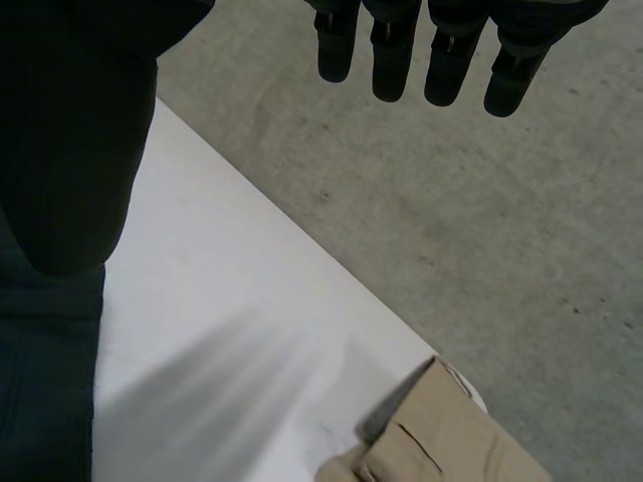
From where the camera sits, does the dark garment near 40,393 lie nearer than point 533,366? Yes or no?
Yes
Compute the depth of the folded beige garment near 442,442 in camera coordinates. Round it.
About 35 centimeters
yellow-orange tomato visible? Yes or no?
No
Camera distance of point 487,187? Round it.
About 64 centimeters
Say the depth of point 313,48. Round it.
About 68 centimeters
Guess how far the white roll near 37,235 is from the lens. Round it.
I can't answer that: there isn't a white roll in the photo.
